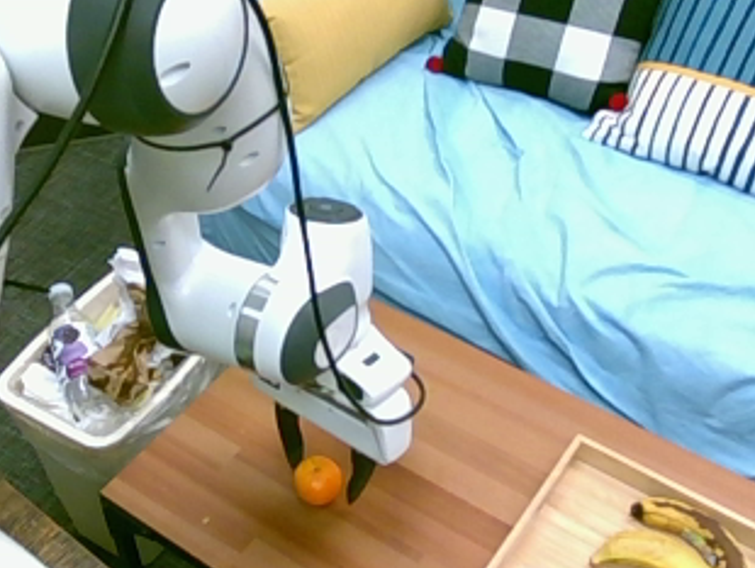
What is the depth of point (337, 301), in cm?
84.7
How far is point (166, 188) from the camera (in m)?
0.693
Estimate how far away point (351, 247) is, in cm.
87.8
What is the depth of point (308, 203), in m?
0.901
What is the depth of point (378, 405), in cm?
94.9
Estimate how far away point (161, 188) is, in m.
0.702
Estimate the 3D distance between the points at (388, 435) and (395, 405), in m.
0.030
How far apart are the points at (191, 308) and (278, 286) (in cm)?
7.9
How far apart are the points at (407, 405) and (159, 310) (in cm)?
27.0
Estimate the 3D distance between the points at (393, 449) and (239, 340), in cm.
22.2
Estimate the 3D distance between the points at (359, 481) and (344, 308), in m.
0.273
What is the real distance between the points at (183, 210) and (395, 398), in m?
0.346
